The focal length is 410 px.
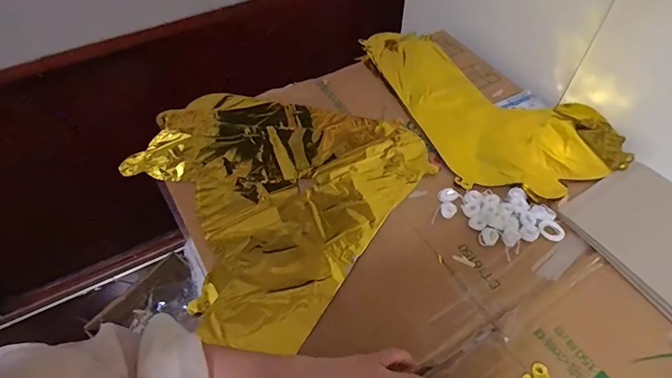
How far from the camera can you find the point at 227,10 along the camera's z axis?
89.7cm

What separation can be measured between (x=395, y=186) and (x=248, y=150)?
0.719 ft

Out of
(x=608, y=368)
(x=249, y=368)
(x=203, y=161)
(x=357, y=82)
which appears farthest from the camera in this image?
(x=357, y=82)

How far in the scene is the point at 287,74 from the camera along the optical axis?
1.09 metres

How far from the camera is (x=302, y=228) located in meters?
0.53

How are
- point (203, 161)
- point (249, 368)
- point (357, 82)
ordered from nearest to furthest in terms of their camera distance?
point (249, 368) < point (203, 161) < point (357, 82)

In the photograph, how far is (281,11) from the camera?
3.216 feet

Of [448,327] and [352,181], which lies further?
[352,181]

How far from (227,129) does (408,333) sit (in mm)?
407

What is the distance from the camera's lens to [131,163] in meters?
0.62

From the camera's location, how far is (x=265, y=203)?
21.80 inches

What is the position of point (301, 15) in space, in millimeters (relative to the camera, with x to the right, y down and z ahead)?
(-85, -425, 1016)

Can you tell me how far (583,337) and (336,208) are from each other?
31.2 centimetres

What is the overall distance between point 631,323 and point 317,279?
0.35m

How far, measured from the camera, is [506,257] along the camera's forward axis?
0.50m

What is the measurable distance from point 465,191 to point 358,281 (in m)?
0.19

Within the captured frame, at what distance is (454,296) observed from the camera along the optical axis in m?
0.48

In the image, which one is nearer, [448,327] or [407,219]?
[448,327]

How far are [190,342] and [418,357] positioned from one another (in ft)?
0.76

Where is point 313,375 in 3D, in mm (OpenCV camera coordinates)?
(-21, 173, 386)

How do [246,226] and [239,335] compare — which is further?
[246,226]

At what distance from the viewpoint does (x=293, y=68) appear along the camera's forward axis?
1.09 metres

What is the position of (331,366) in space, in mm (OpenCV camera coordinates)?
(-4, 167, 390)
